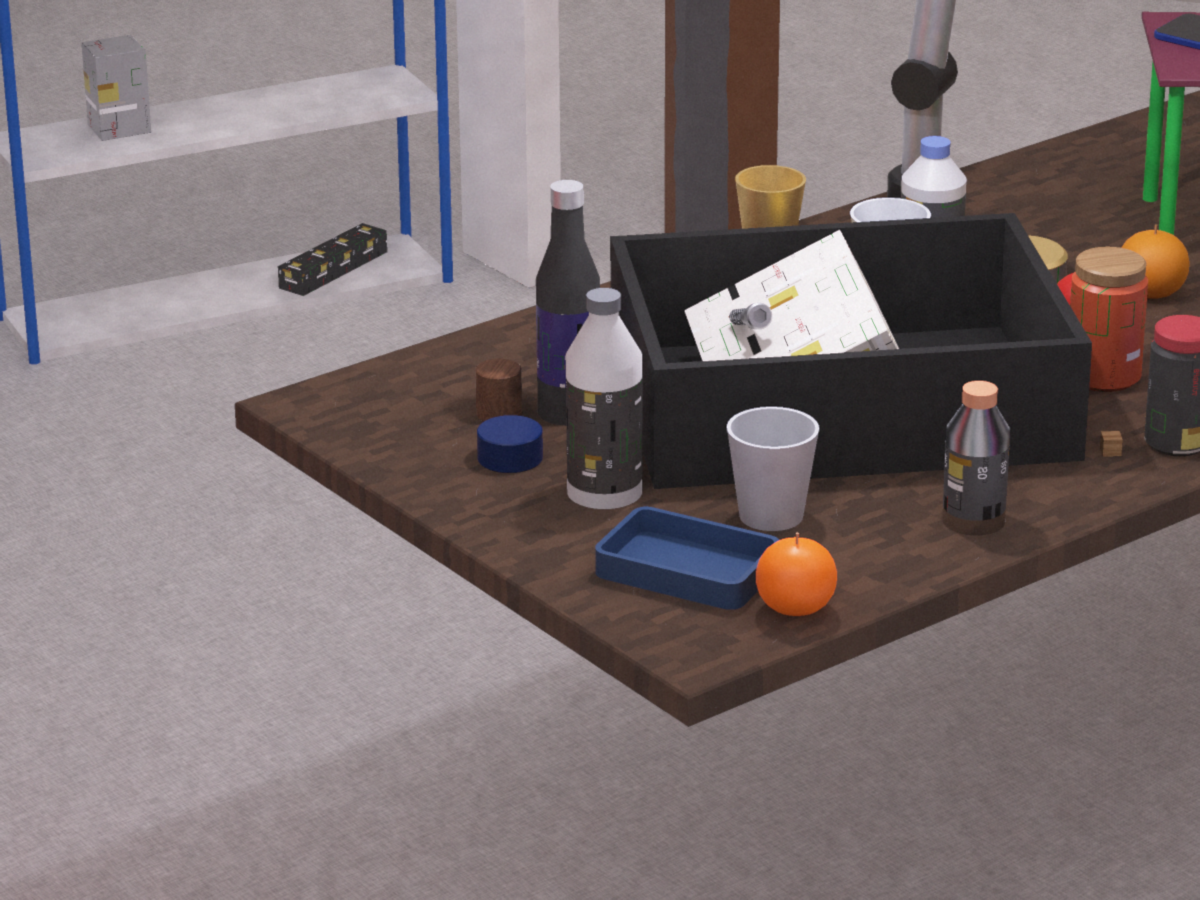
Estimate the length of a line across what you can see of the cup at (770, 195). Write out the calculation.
Physical span: about 6.7 cm
Edges: (738, 197), (803, 194)
Span in the image = sqrt((803 - 738)^2 + (197 - 194)^2) = 65 px
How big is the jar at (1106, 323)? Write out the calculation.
Physical span: about 13.7 cm
Edges: (1102, 391), (1111, 247)
Span in the image = sqrt((1111 - 1102)^2 + (391 - 247)^2) = 144 px
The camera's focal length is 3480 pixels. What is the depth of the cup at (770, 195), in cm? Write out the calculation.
Depth = focal length * physical span / span in the image = 3480 * 6.7 / 65 = 358.7 cm
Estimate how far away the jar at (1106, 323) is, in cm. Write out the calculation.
Depth = focal length * physical span / span in the image = 3480 * 13.7 / 144 = 331.1 cm
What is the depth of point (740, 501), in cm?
309.1
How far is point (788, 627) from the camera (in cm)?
293.6
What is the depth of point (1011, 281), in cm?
339.4
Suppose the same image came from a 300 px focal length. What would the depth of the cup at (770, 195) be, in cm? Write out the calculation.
Depth = focal length * physical span / span in the image = 300 * 6.7 / 65 = 30.9 cm
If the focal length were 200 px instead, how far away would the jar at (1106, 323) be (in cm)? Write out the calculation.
Depth = focal length * physical span / span in the image = 200 * 13.7 / 144 = 19.0 cm
